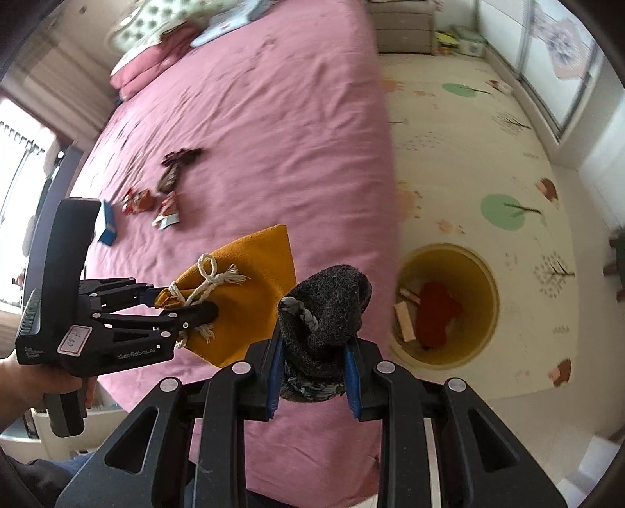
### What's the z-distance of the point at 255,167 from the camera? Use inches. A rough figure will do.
about 14 in

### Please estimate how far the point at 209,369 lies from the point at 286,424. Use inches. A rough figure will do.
about 5 in

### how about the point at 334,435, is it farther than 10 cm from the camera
yep

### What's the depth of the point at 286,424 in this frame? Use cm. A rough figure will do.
about 24 cm

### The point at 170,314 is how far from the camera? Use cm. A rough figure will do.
about 16 cm

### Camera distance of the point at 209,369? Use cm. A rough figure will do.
about 29 cm

